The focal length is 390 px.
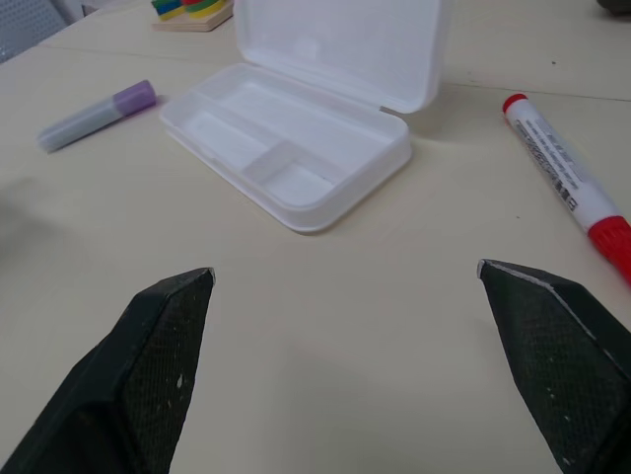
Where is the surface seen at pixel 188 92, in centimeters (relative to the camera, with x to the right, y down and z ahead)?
(-10.2, -12.1, 32.4)

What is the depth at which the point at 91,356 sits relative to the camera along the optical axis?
0.202 ft

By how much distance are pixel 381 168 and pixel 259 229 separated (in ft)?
0.24

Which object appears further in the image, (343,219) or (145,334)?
(343,219)

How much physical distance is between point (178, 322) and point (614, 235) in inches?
6.25

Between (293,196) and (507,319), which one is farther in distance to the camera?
(293,196)

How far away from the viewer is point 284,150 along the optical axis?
0.803 ft

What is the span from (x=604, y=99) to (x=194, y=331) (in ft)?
0.81

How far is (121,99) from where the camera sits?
0.34 metres

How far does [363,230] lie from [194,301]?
0.375ft

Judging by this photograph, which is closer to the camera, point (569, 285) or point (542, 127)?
point (569, 285)

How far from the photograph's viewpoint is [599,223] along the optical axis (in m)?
0.15

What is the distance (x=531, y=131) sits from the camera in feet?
0.66

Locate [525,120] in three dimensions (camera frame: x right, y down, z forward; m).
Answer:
(0.115, -0.062, 0.205)

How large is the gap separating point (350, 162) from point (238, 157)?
7.6 cm

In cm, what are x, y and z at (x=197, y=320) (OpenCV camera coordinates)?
(-2.6, 1.9, 8.9)

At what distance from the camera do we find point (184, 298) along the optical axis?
81mm

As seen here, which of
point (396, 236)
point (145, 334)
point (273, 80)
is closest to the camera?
point (145, 334)

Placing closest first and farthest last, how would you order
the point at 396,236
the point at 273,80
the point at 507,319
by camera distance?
the point at 507,319 → the point at 396,236 → the point at 273,80

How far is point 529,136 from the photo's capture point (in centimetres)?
19.9

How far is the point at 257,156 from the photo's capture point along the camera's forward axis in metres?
0.25

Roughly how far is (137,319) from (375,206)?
0.15 meters

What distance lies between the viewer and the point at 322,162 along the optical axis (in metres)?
0.23
